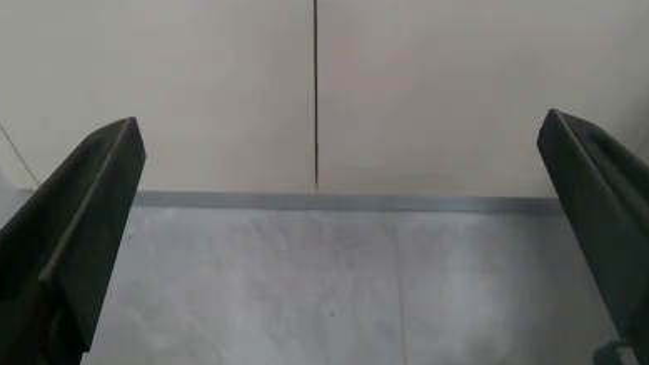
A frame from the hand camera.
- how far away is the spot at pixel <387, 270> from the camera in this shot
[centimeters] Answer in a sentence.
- Relative to the camera, the spot at pixel <387, 270> sits at a depth of 87.5 cm.
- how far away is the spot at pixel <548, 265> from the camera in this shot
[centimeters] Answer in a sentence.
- Relative to the camera, the spot at pixel <548, 265> sits at a depth of 88.3 cm.
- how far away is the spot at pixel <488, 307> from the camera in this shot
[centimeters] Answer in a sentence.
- Relative to the camera, the spot at pixel <488, 307> sits at a depth of 83.8 cm.
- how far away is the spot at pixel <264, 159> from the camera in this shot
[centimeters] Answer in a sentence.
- Relative to the camera, the spot at pixel <264, 159> sits at a depth of 74.8 cm.
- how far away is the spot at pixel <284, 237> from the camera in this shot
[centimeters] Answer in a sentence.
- Relative to the camera, the spot at pixel <284, 237> sits at a depth of 90.9 cm.
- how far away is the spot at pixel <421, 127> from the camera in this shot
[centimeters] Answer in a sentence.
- Relative to the camera, the spot at pixel <421, 127> sits at a depth of 69.6 cm.
